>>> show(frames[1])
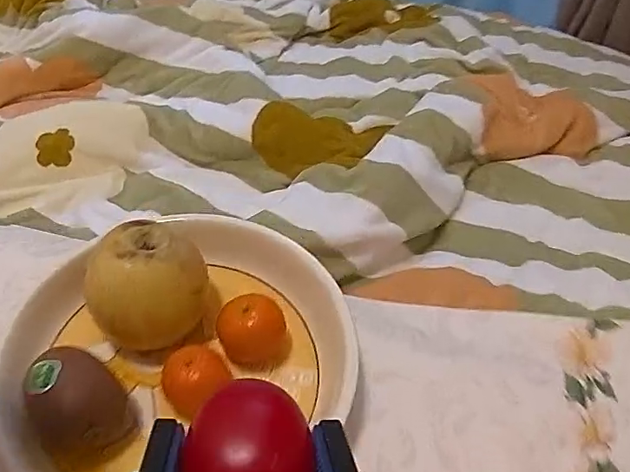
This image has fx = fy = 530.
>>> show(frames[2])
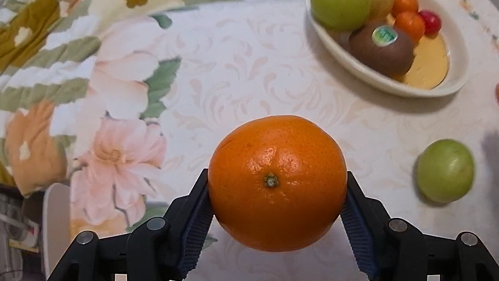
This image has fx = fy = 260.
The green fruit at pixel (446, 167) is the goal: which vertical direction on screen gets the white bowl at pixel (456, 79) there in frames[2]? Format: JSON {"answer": "down"}
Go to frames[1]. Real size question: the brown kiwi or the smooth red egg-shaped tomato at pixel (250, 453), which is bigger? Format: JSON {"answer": "brown kiwi"}
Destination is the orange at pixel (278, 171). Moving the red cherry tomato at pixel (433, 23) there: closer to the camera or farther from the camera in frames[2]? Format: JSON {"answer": "closer"}
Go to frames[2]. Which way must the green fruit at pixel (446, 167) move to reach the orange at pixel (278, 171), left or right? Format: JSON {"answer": "left"}
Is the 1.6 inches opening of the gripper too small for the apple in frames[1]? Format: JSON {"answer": true}
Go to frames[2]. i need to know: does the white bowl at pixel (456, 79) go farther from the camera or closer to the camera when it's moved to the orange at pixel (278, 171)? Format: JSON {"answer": "closer"}
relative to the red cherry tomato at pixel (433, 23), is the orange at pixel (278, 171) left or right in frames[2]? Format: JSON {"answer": "left"}
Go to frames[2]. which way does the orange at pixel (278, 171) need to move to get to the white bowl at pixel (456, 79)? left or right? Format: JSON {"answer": "right"}
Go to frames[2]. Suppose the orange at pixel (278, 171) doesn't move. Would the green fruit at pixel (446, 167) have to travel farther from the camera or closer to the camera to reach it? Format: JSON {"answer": "closer"}
